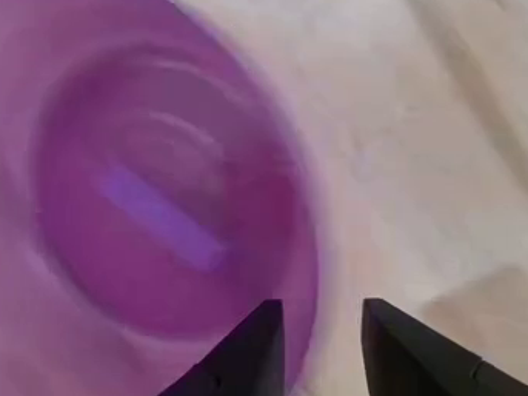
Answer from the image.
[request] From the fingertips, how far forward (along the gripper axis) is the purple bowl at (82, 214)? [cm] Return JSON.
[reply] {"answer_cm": 5.6}
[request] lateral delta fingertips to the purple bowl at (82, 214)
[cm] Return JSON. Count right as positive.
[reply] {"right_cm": -7.4}
